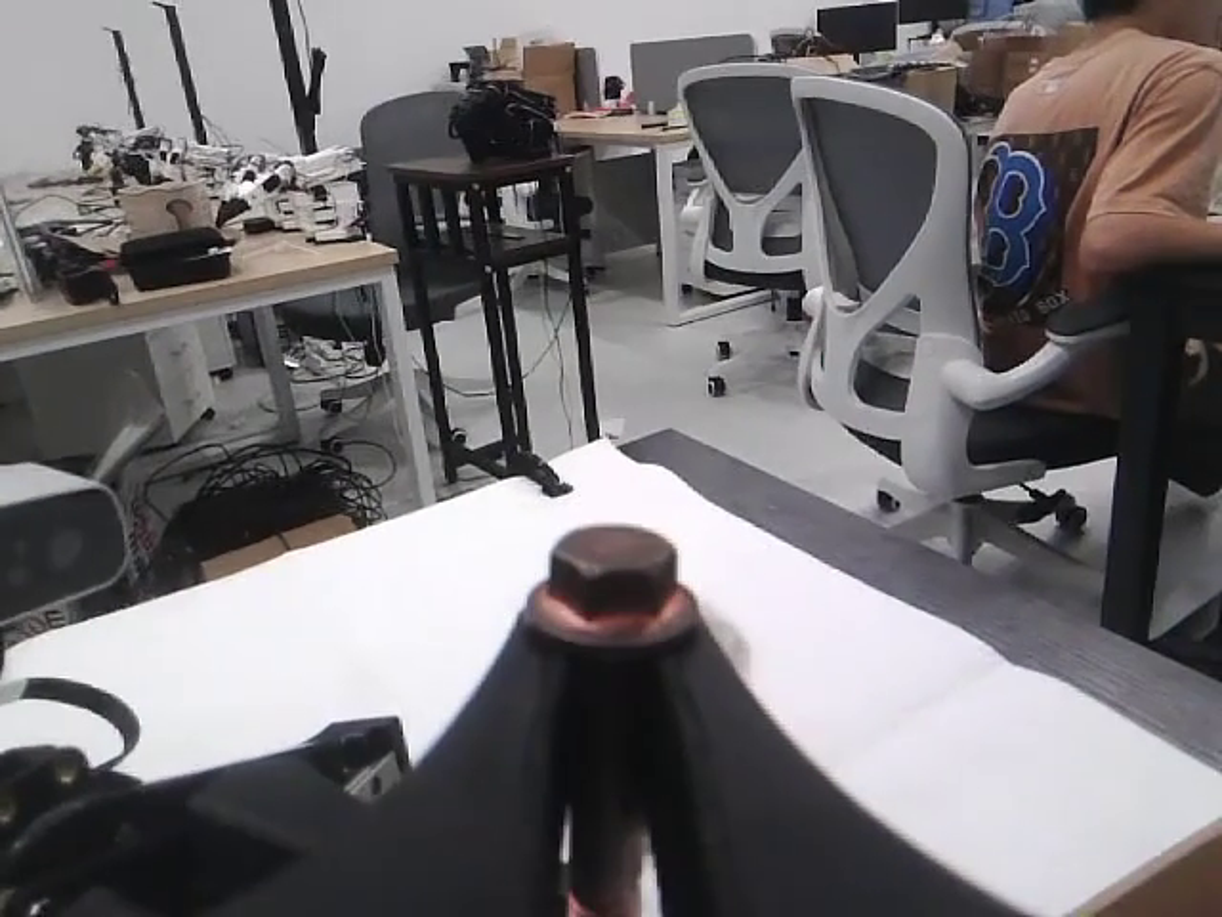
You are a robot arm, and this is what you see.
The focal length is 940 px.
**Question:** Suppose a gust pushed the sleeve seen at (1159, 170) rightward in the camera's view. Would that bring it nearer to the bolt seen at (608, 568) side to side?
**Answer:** no

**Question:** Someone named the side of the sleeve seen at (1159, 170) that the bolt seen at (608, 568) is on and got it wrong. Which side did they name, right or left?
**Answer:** right

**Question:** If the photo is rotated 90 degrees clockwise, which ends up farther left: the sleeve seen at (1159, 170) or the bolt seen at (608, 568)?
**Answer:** the bolt

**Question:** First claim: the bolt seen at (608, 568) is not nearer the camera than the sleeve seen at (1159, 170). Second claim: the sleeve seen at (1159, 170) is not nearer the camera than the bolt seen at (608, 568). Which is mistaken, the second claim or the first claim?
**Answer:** the first claim

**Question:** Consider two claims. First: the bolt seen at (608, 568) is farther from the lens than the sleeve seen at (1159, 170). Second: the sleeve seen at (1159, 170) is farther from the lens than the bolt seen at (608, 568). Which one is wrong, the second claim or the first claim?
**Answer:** the first claim

